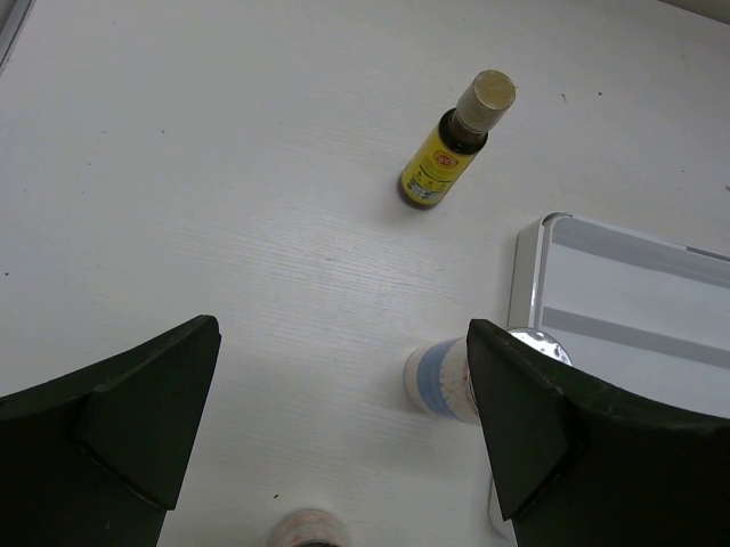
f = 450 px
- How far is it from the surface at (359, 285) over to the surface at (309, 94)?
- approximately 18.7 cm
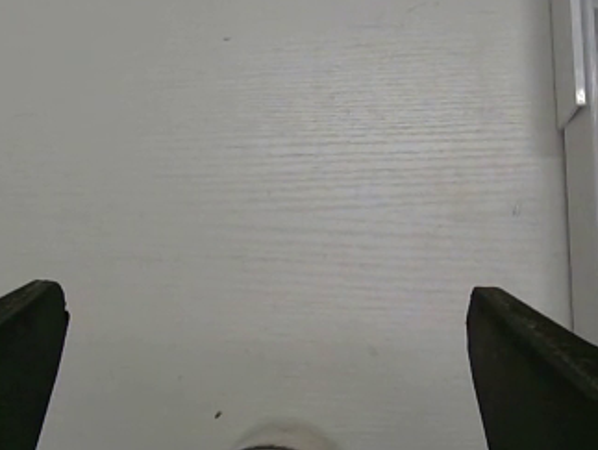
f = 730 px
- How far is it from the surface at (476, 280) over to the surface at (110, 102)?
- approximately 20.9 cm
